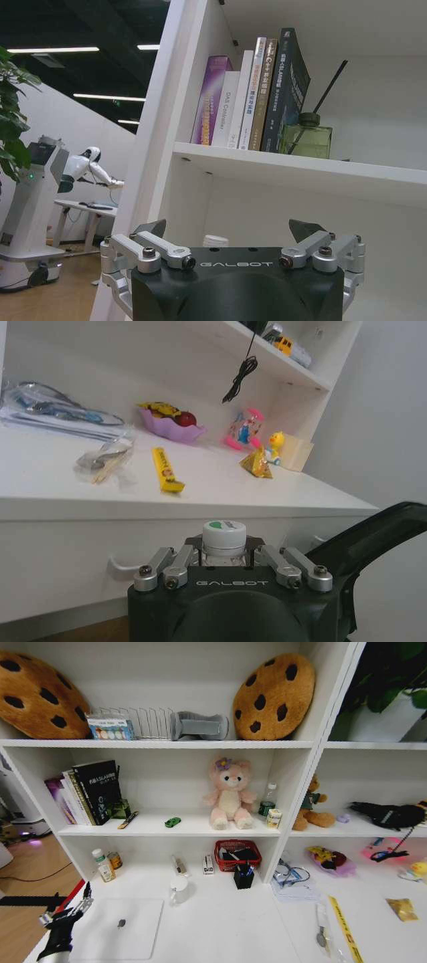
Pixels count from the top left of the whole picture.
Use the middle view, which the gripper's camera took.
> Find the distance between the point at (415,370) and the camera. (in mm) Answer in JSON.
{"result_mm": 967}
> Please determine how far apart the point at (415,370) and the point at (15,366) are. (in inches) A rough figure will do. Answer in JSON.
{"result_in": 51}
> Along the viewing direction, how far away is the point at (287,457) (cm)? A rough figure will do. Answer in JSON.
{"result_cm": 97}
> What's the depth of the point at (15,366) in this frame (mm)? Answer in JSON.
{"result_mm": 620}
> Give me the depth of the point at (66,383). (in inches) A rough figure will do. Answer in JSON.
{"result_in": 27}
